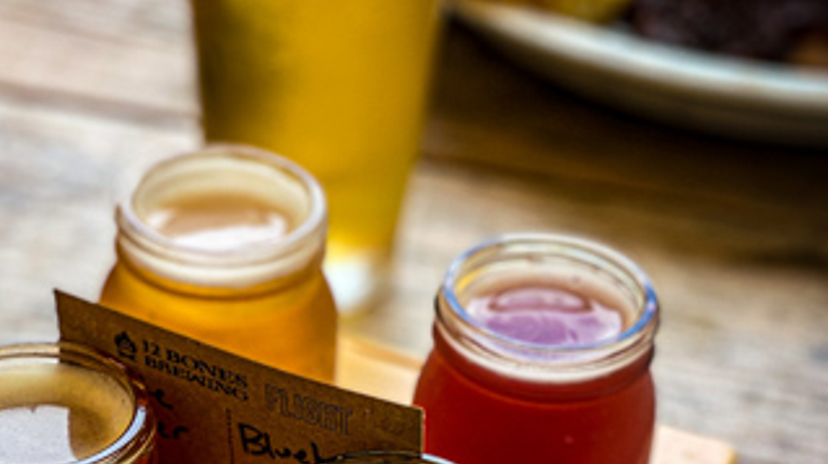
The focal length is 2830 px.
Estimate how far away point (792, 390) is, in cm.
88.8
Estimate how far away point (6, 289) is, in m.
0.919
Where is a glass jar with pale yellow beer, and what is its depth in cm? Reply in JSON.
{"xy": [229, 257], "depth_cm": 67.1}
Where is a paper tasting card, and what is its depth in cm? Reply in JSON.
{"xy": [234, 426], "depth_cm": 66.0}
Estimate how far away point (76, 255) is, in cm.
93.7
